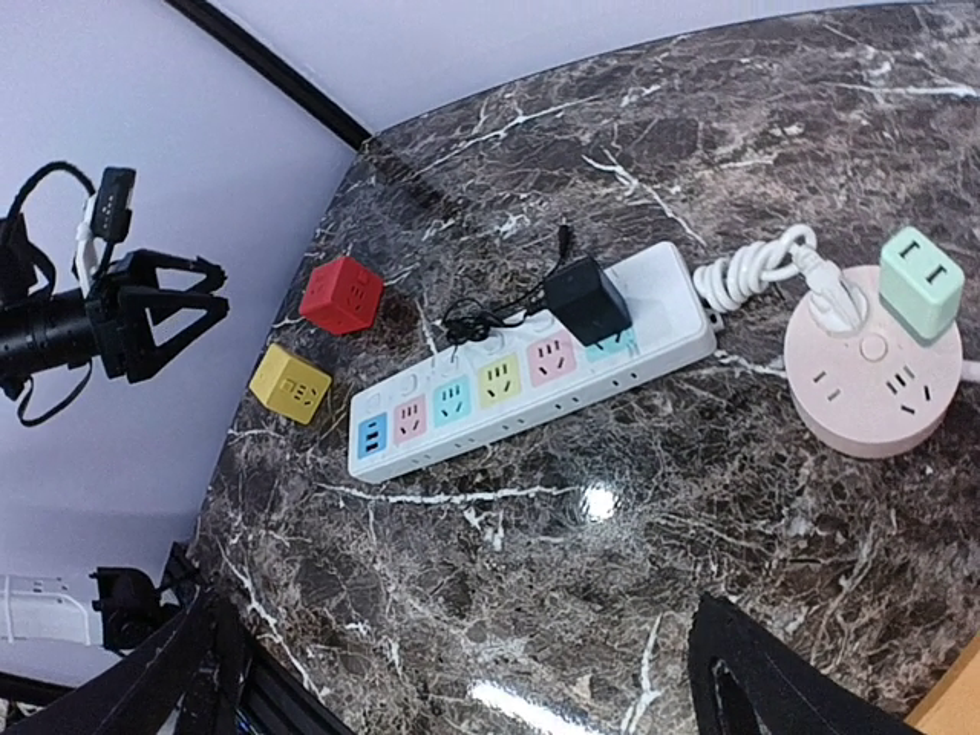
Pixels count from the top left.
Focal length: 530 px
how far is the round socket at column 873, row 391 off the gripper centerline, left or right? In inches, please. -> Should be 7.6 inches right.
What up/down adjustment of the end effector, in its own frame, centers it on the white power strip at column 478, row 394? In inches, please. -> Move the gripper 3.4 inches down.
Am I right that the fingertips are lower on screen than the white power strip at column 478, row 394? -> Yes.
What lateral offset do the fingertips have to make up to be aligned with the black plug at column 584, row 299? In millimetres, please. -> 59 millimetres right, more or less.
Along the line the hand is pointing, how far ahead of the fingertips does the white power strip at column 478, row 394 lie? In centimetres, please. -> About 26.2 centimetres.
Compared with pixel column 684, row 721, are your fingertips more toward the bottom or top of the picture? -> The fingertips are nearer the top of the picture than pixel column 684, row 721.
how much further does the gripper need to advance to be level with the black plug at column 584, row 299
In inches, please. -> Approx. 8.4 inches.
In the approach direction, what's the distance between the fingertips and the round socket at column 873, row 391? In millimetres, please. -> Around 120 millimetres to go.
